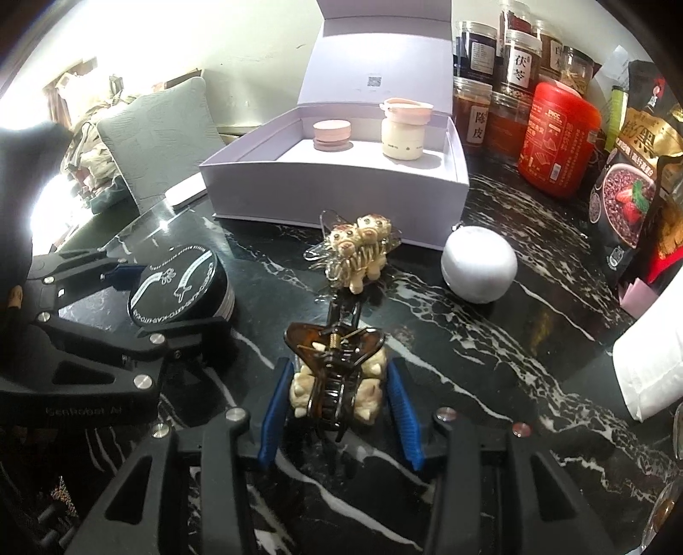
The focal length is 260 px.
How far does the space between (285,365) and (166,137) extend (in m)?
0.941

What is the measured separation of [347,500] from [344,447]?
2.8cm

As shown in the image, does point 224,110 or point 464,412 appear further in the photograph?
point 224,110

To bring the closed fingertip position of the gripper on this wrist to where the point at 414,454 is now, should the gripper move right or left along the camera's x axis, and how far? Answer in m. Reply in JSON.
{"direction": "right", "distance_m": 0.021}

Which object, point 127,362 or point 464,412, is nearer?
point 127,362

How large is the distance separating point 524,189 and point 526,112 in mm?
130

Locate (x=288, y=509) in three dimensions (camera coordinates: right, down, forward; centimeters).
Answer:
(-2.4, 10.1, 9.2)

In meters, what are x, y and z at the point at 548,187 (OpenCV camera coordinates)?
(0.278, -0.144, 0.244)

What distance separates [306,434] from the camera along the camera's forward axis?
117 millimetres

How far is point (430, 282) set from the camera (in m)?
0.172

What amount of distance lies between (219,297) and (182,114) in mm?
949

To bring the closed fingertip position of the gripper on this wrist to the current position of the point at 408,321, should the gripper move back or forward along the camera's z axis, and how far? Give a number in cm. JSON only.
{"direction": "forward", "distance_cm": 2.5}

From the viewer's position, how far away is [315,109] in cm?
31.6

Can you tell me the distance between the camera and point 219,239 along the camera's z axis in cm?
21.5

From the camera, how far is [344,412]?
96mm

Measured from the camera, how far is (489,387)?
0.124 meters

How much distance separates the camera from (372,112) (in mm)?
300

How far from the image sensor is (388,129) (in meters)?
0.264

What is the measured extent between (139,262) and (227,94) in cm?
97.1

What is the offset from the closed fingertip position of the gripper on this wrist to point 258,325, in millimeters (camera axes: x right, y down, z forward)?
(-52, -18, 28)

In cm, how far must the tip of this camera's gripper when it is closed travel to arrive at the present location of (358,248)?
6.7

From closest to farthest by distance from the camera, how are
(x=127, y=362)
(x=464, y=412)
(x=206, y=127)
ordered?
1. (x=127, y=362)
2. (x=464, y=412)
3. (x=206, y=127)

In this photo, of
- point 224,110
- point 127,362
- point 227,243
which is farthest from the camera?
point 224,110

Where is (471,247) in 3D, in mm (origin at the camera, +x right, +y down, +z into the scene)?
(79, -28, 141)

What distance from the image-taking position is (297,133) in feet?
1.111

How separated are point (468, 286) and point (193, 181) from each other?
13.61 inches

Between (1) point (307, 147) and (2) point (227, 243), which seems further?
(1) point (307, 147)
